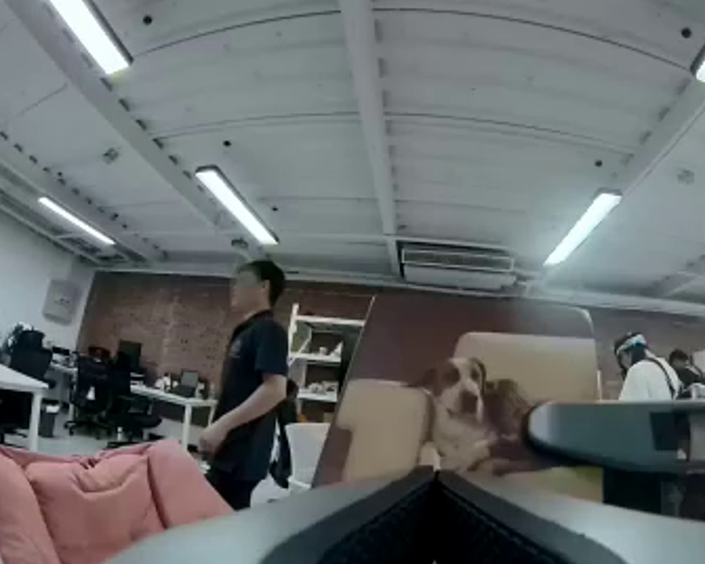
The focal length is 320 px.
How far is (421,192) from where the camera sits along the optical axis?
3032 mm

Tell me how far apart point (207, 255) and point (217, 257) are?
0.211 m

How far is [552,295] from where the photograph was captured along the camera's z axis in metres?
3.781

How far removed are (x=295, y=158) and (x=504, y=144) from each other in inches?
71.08

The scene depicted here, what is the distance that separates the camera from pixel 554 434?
0.123m

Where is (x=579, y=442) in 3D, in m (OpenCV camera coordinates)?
(0.107, 0.078, 0.115)

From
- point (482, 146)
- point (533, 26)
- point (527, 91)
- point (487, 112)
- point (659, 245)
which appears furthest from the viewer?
point (659, 245)

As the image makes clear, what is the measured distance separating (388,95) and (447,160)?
2.547ft

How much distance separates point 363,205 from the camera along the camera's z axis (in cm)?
345.0

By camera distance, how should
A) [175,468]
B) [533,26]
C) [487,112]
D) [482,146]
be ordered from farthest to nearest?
[482,146], [487,112], [533,26], [175,468]

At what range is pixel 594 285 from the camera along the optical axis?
372.7 cm

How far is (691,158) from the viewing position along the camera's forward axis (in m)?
1.579

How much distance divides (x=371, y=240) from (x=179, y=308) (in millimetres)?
3266

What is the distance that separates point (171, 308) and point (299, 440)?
13.235ft

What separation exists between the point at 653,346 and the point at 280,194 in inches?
216.82

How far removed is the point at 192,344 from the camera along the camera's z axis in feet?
15.622

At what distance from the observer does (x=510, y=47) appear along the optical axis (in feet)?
4.946

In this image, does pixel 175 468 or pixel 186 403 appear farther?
pixel 186 403

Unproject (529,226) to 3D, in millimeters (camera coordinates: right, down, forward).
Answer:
(1919, -665, 3149)

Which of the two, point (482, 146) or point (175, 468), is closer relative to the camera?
point (175, 468)

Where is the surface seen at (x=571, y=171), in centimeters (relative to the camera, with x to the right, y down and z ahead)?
(180.5, -100.7, 224.7)

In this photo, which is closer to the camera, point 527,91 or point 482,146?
point 527,91

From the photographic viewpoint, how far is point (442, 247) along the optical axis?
371.5cm
